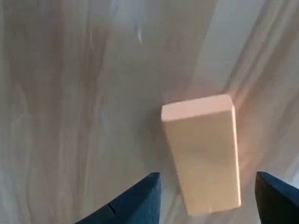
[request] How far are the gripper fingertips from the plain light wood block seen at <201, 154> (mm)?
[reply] 13 mm away.
